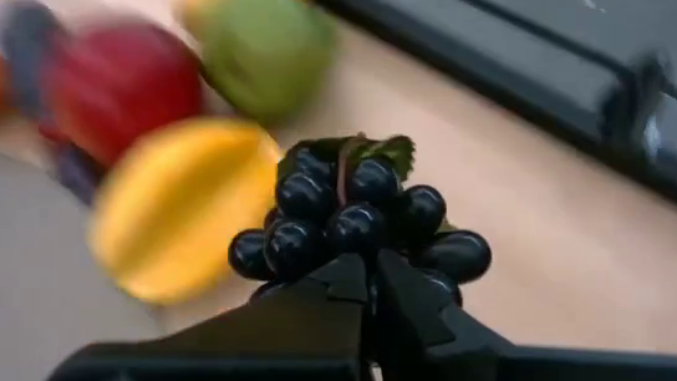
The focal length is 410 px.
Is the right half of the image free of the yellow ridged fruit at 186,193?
yes

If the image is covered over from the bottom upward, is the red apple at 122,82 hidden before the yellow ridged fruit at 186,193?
no

